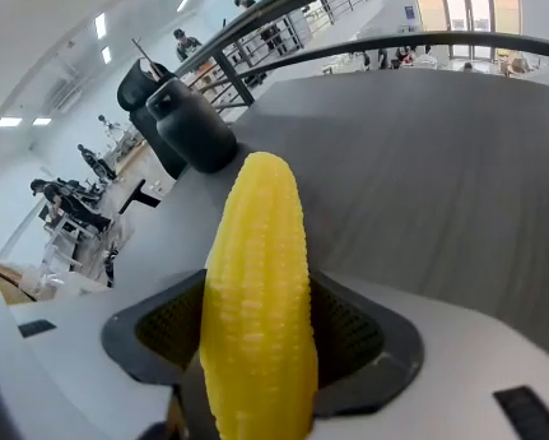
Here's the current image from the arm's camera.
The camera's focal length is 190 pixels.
1. Between the yellow corn cob located at (257, 308) and the spot at (231, 269), how far is it? Use mm. Reply in plain English.
The spot at (231, 269) and the yellow corn cob located at (257, 308) are 20 millimeters apart.
2. Between the dark flask located at (177, 121) and the spot at (243, 347), how far is it? Use mm. Reply in plain English.
The spot at (243, 347) and the dark flask located at (177, 121) are 322 millimeters apart.
3. Between the spot at (338, 352) and the spot at (293, 253), how far is it? Use mm. Reply in plain English.
The spot at (293, 253) and the spot at (338, 352) are 49 millimeters apart.
4. Between the spot at (178, 106) and the spot at (340, 130), how far is it? Use mm. Reply in plain English.
The spot at (340, 130) and the spot at (178, 106) are 263 millimeters apart.
5. Is the gap between the camera and the yellow corn cob located at (257, 308) smaller than 40 millimeters? (yes/no)
no
6. Does the dark flask located at (177, 121) sit beyond the 500 millimeters mark from the camera? (yes/no)
no
